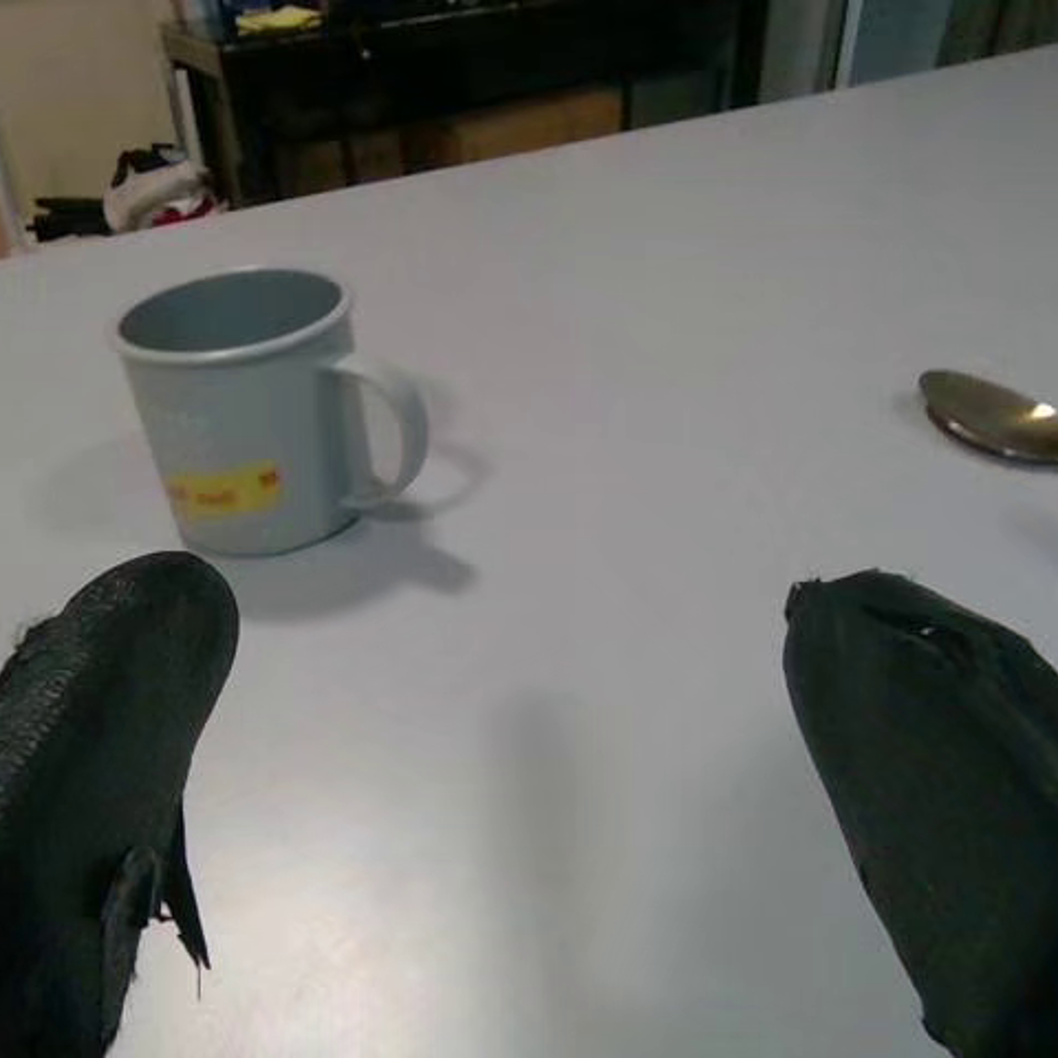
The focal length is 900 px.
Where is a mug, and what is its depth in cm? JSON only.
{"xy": [247, 406], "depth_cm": 26.8}
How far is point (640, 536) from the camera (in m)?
0.296
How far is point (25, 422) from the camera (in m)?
0.402
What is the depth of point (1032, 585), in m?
0.261
